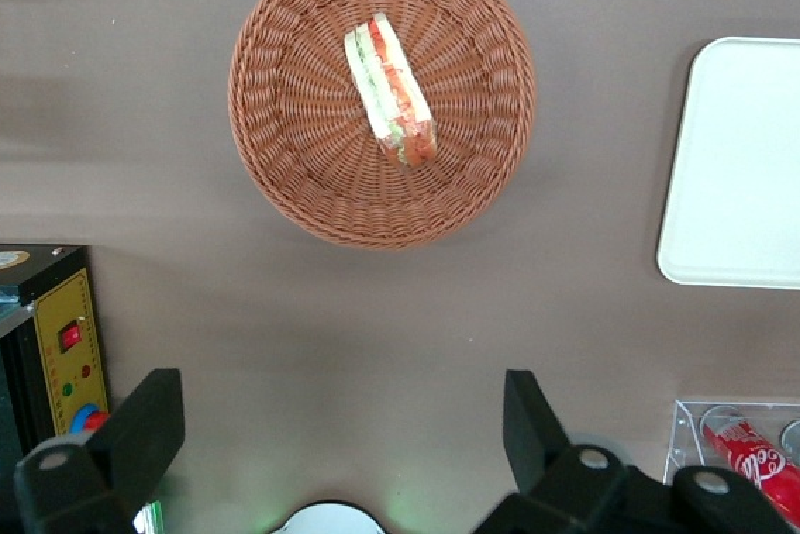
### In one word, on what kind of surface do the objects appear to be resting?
Table

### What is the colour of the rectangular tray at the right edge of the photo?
White

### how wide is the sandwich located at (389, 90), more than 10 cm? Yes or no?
no

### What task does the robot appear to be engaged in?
Handling food items

